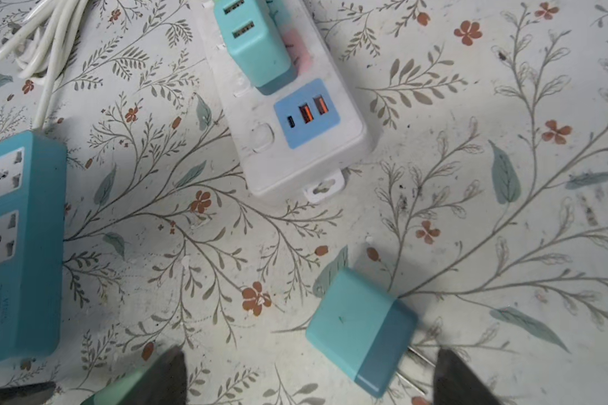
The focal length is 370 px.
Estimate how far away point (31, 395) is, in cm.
18.3
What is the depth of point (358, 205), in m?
0.229
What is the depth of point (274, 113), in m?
0.234
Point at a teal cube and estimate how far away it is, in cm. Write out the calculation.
Pixel: (360, 329)
Endpoints: (321, 304), (400, 358)
Apparent size = sqrt((400 - 321)**2 + (358 - 304)**2) = 96 px
Physical size ~ 4.4 cm
Depth = focal length * physical size / apparent size = 370 * 4.4 / 96 = 17.0 cm
